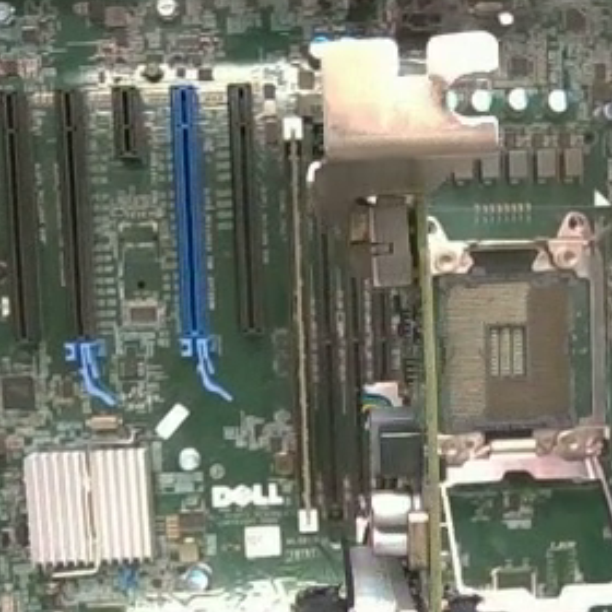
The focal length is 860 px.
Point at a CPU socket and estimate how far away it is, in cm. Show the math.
Pixel: (523, 344)
Opposite edges: (515, 241), (525, 473)
Apparent span = √((525 - 515)² + (473 - 241)²) = 232 px
Physical span ≈ 8.6 cm
Depth = focal length · physical span / apparent span = 860 · 8.6 / 232 = 31.9 cm
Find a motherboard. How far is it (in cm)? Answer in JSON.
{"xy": [162, 357], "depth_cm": 31.9}
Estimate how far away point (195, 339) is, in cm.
30.9
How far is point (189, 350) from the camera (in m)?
0.31
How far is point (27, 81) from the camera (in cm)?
30.9
